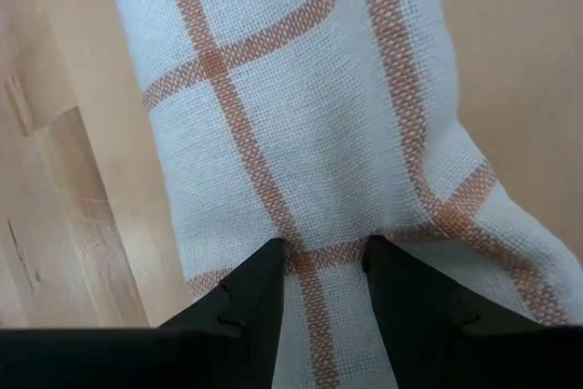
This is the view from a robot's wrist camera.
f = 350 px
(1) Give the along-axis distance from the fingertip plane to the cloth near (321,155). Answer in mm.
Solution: 11
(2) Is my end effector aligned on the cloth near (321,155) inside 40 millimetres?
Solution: yes
